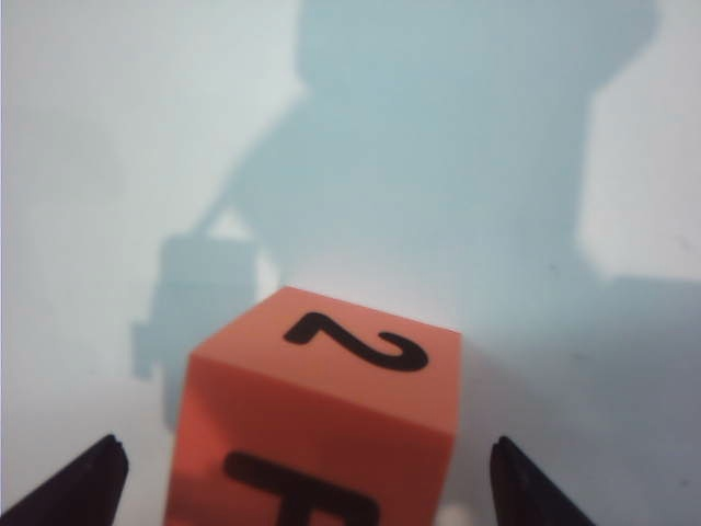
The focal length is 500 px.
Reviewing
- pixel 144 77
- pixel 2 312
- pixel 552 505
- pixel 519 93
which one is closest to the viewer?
pixel 552 505

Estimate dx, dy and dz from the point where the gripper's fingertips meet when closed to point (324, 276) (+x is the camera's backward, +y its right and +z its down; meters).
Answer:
(-0.047, 0.000, -0.033)

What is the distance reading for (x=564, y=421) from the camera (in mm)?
135

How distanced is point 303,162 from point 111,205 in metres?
0.064

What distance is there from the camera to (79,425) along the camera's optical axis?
17.3 centimetres

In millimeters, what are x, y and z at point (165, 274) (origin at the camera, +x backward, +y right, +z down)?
(-154, -59, 4)

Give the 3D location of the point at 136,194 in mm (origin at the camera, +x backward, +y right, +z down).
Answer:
(-151, -67, -20)

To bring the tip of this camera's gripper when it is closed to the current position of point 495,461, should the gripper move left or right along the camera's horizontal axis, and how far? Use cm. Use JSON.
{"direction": "right", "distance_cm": 3.4}

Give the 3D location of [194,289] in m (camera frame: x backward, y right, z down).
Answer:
(-0.153, -0.050, 0.009)

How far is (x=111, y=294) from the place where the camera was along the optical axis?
0.160m

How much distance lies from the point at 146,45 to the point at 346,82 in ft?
0.197

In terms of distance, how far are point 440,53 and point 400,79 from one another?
0.012m

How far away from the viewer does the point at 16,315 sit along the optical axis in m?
0.170

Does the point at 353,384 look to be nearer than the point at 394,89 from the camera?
Yes

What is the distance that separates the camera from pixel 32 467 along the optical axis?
0.597ft

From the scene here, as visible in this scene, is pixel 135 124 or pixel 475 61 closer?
pixel 475 61

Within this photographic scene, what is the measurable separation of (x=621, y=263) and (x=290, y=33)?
10.4cm

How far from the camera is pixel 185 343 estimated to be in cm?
15.7

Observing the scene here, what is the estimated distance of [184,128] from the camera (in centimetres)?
14.4

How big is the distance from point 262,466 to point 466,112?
94 mm

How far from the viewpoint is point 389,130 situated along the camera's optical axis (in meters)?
0.131

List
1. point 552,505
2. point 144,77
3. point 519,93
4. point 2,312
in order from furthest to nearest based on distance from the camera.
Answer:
point 2,312, point 144,77, point 519,93, point 552,505

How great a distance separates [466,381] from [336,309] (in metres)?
0.041

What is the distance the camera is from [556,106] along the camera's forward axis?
122mm

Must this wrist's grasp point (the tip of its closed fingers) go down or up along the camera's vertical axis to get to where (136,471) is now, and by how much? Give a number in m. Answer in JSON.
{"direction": "down", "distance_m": 0.035}

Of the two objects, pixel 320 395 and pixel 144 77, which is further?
pixel 144 77

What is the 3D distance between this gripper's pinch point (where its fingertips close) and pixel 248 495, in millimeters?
14
